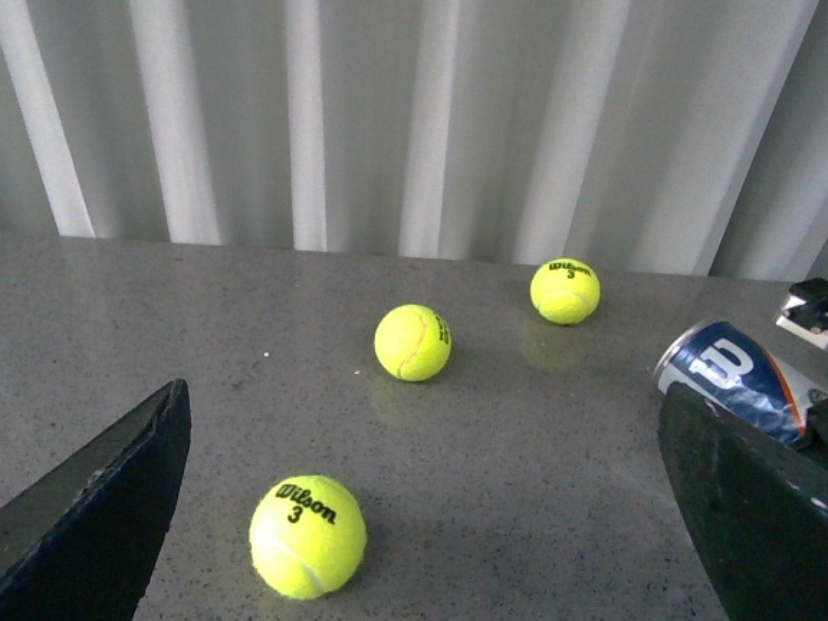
[INFO] the tennis ball near (308,535) lateral offset from jaws (centimetres; count right as positive): -4.1
[INFO] the can lateral offset from jaws (centimetres; count right as positive): 21.5
[INFO] Up/down (gripper camera) from the gripper's centerline to the tennis ball near (308,535): down
[INFO] depth to the can (centimetres): 37.0
[INFO] the tennis ball near (308,535) camera distance (centimetres): 31.0
